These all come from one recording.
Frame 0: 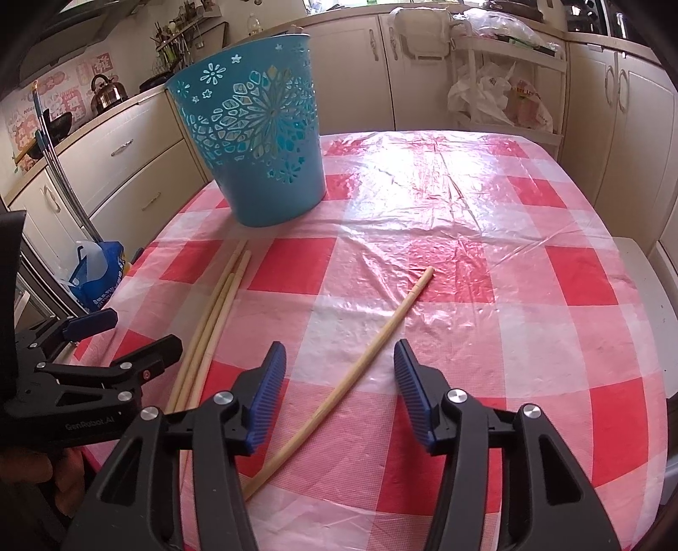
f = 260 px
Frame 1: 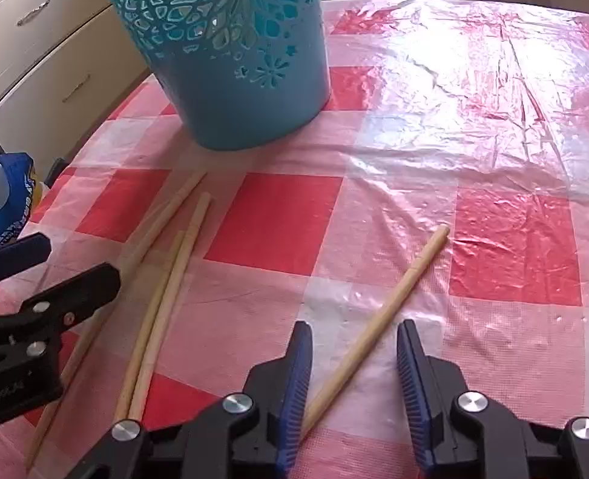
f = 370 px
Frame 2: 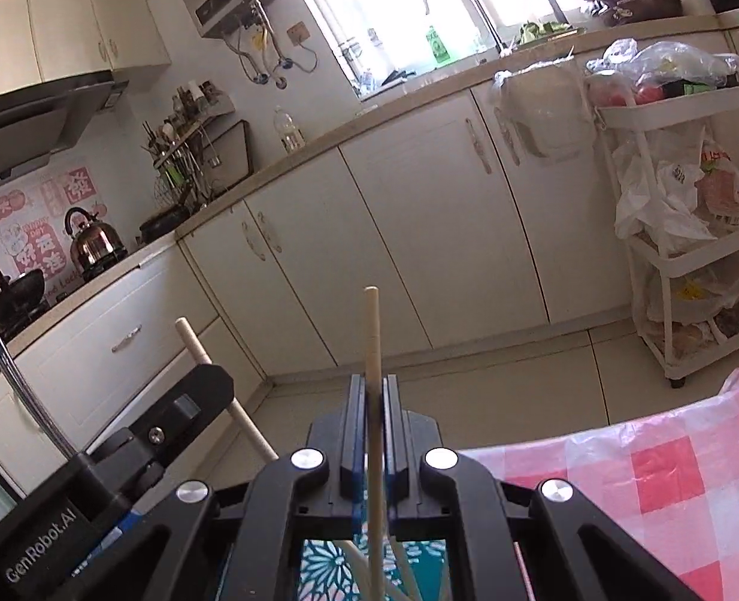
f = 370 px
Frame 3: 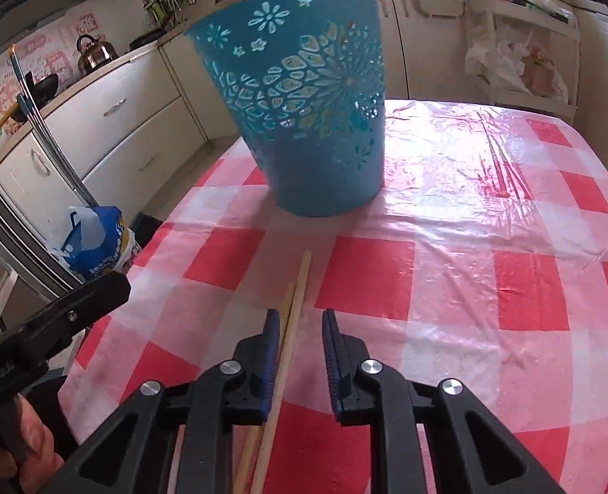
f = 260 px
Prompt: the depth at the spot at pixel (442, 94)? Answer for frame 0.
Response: 73.1 cm

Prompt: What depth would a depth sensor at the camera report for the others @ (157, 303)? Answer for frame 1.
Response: 16.4 cm

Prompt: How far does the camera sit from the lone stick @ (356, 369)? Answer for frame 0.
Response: 12.5 cm

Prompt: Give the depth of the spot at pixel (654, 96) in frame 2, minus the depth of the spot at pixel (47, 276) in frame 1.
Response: 21.0 cm

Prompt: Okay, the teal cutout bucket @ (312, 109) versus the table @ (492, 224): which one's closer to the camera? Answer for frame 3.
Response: the teal cutout bucket

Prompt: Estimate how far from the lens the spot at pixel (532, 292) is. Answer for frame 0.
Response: 13.1 cm

